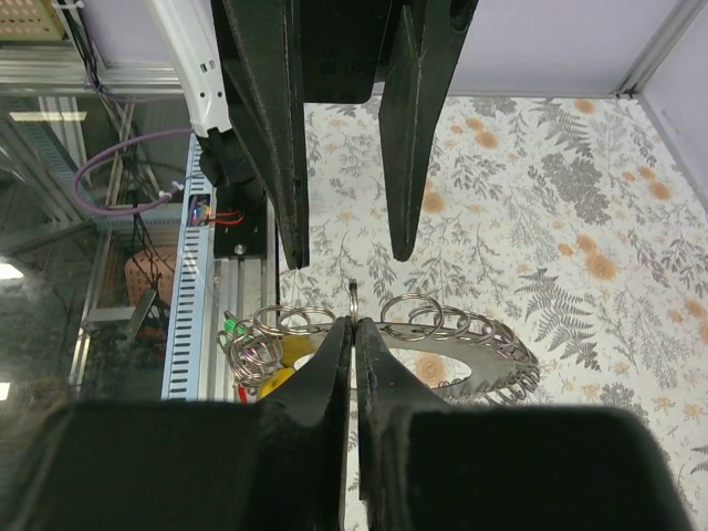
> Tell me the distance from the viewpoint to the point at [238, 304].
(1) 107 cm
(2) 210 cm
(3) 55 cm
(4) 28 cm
(3) 55 cm
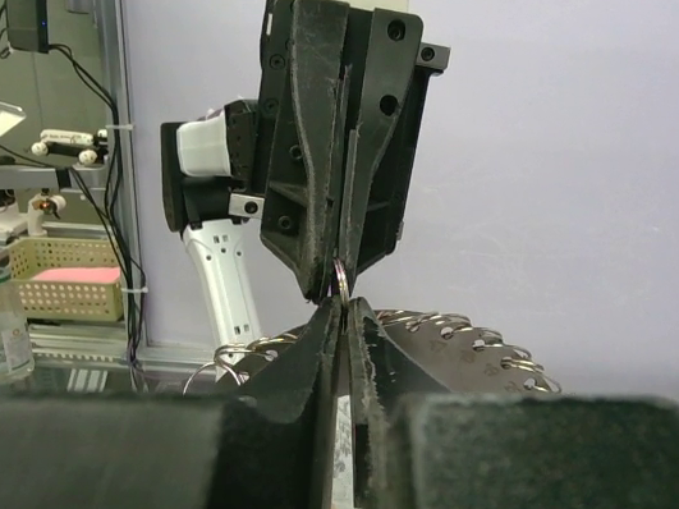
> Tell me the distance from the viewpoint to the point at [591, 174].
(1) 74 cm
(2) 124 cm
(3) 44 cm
(1) 74 cm
